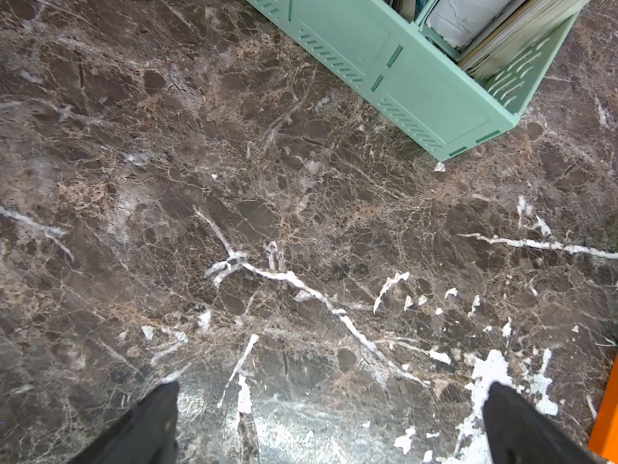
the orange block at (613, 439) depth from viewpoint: 27.8 centimetres.
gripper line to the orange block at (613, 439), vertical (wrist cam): 19.6 centimetres down.
